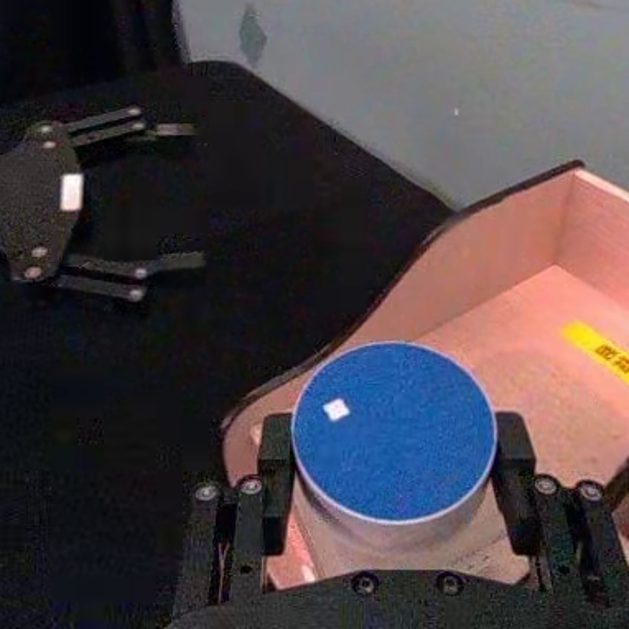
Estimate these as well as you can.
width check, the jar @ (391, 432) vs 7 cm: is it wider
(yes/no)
no

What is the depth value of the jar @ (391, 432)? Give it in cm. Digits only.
14.6

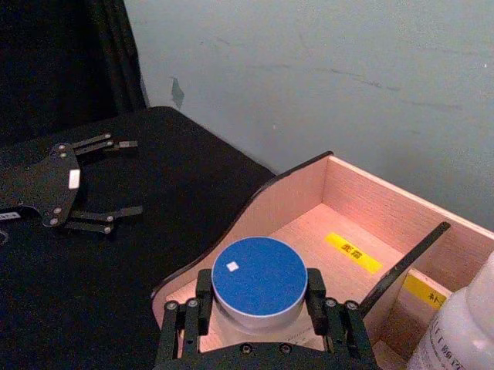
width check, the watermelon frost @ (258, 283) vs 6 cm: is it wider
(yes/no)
no

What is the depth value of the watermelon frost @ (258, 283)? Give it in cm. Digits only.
14.5

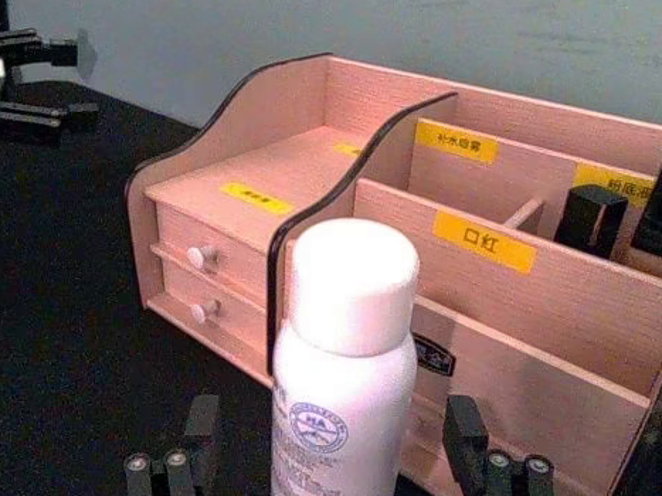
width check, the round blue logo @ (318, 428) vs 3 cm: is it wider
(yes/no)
no

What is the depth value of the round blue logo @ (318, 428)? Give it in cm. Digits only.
16.0

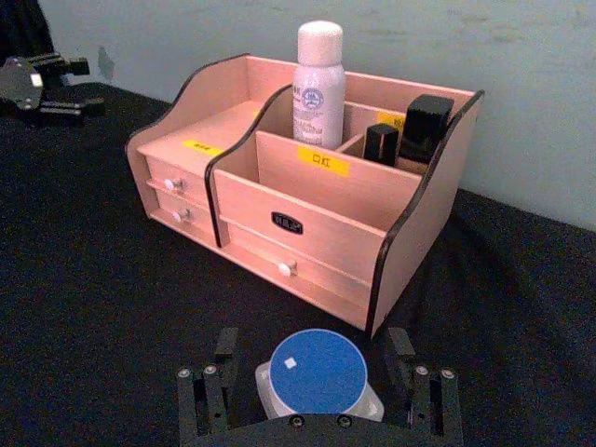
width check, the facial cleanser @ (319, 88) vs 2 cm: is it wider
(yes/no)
yes

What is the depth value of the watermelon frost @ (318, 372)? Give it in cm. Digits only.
19.9

